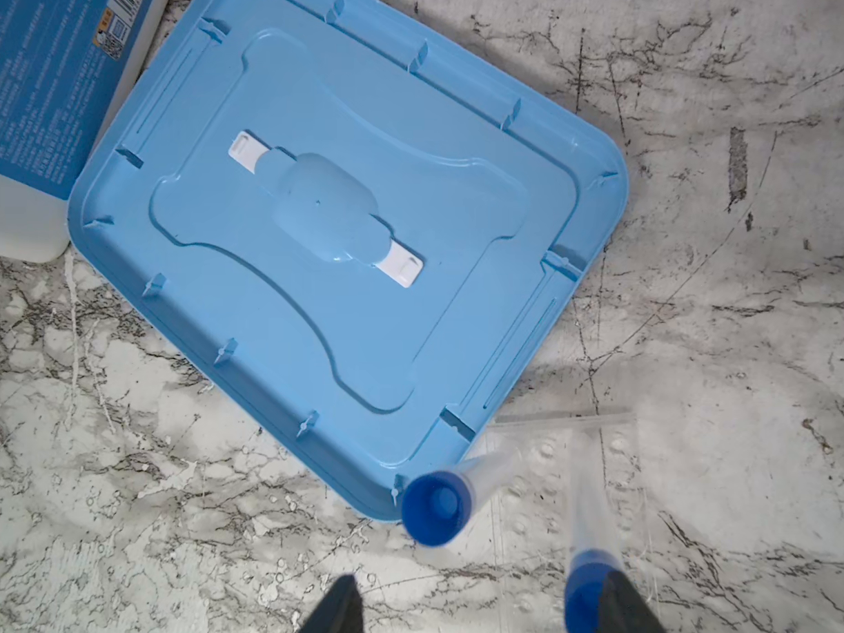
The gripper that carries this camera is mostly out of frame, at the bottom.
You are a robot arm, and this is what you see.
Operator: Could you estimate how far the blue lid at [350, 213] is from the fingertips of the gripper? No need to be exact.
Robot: approx. 25 centimetres
